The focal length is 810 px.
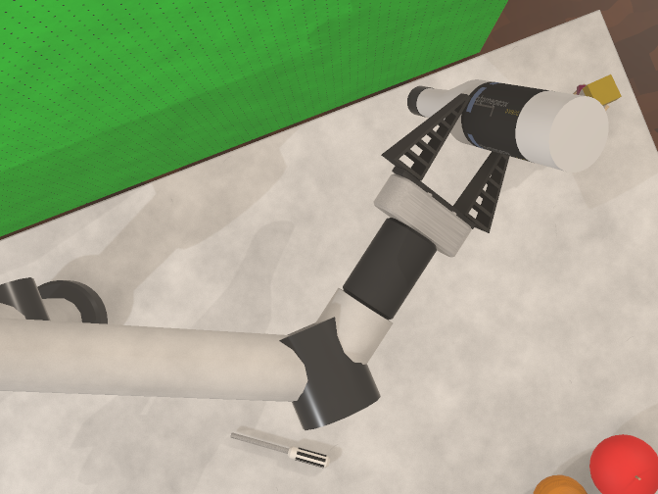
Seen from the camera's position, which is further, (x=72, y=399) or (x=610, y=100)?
(x=72, y=399)

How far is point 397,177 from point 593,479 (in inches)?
17.60

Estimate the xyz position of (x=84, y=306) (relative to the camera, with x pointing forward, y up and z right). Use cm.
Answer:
(94.2, -7.0, -28.8)

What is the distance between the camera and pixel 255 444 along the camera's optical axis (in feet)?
3.135

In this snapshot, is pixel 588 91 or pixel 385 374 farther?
pixel 385 374

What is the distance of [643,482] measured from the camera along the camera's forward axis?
883 millimetres

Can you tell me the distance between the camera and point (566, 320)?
3.152 ft

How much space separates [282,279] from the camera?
97.2cm

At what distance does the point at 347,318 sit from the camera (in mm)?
707

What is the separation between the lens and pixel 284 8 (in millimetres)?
985

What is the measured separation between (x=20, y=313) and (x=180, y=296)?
22.7 centimetres

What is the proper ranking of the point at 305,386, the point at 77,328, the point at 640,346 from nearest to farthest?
the point at 77,328 < the point at 305,386 < the point at 640,346

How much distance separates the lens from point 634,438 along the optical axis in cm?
91.0

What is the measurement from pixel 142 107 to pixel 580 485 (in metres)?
0.762

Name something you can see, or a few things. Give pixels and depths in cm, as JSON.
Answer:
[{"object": "block", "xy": [603, 90], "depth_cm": 87.4}, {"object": "screwdriver", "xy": [291, 452], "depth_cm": 94.9}, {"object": "bottle", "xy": [523, 122], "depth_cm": 65.2}]

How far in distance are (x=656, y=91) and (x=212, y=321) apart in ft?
3.589

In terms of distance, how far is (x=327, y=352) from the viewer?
2.293 ft

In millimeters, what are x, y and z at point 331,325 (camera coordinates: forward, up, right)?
(705, -69, 2)
